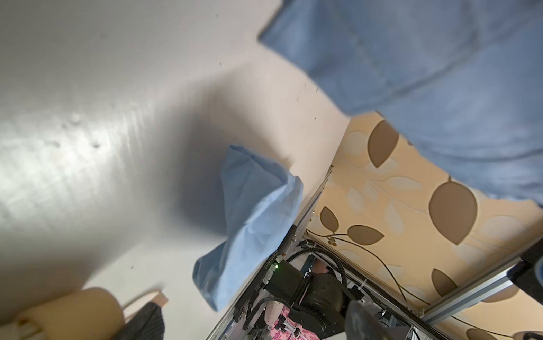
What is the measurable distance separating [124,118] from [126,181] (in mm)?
22

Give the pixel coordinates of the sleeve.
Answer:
(253, 224)

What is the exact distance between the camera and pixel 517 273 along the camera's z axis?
19.9cm

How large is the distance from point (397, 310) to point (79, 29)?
0.855m

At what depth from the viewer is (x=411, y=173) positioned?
1.762 feet

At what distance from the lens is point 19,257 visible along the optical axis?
0.058m

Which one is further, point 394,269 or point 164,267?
point 394,269

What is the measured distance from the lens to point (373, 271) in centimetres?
71.6

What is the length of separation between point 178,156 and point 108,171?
0.028m

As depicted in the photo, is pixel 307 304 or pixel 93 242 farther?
pixel 307 304

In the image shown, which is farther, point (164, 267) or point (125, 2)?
point (164, 267)

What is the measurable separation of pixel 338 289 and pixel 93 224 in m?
0.420

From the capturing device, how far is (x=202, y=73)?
0.084m

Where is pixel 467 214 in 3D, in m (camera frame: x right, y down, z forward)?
(0.409, 0.088, 0.513)

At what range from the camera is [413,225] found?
58.8 cm

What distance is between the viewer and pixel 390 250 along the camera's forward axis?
0.653 meters

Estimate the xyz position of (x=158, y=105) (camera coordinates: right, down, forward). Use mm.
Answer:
(-37, -20, 75)

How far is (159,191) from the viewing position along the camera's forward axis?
0.094m
